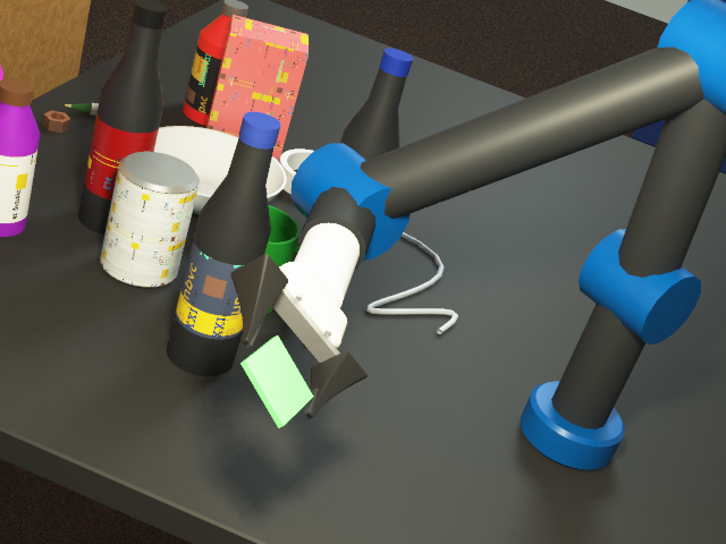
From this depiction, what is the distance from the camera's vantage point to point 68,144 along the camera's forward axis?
4.108 feet

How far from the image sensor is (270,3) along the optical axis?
74.09 inches

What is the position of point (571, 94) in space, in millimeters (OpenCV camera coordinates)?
(157, -134, 847)

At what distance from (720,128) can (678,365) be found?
441 millimetres

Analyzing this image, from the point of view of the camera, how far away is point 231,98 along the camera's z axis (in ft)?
4.210

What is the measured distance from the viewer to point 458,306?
1193 millimetres

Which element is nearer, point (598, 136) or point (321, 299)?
point (321, 299)

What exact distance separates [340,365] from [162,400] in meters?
0.210

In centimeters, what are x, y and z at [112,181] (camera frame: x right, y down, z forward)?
(-24.1, -8.7, 108.3)

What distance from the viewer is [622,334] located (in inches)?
37.42

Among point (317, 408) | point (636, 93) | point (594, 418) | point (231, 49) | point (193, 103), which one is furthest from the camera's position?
point (193, 103)

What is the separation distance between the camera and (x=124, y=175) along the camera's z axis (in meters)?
1.002

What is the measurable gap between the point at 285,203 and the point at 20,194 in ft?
1.082

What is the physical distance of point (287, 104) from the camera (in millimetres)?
1291

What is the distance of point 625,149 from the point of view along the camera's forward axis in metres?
1.772

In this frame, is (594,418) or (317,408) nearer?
(317,408)

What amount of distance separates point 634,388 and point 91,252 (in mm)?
563

